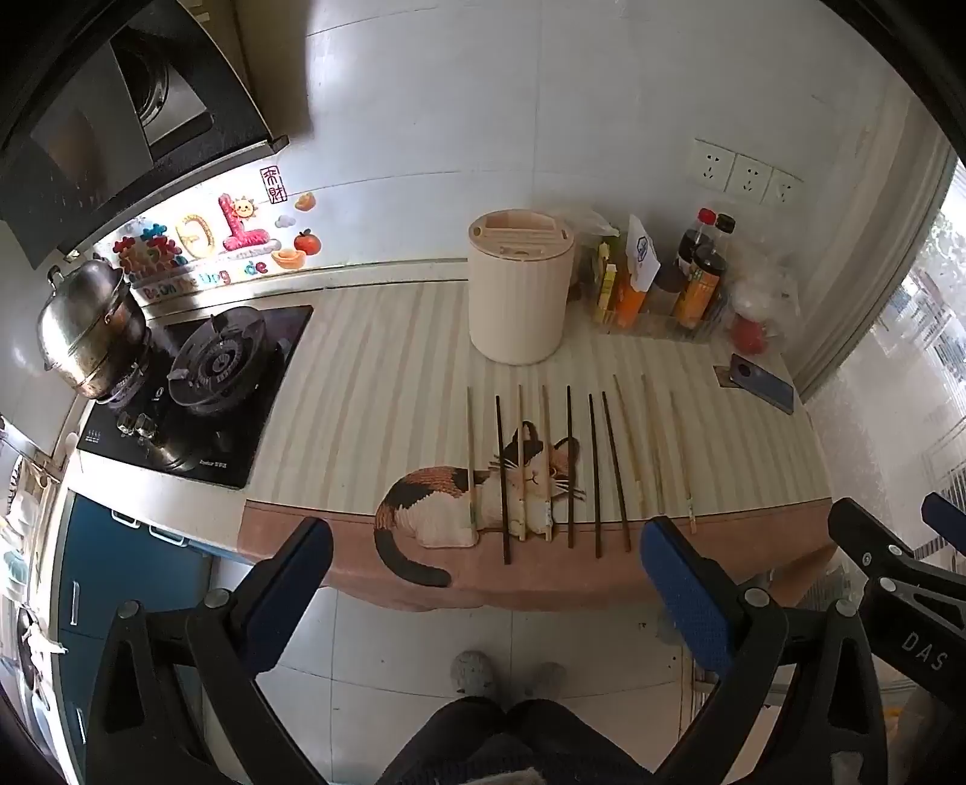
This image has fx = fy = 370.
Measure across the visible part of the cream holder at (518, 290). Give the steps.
Actual span ≈ 13.6 cm
Edge pixels: (468, 286), (568, 288)
Span in pixels = √((568 − 468)² + (288 − 286)²) = 100 px
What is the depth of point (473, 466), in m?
0.484
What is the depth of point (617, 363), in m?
0.574
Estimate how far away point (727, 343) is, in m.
0.596
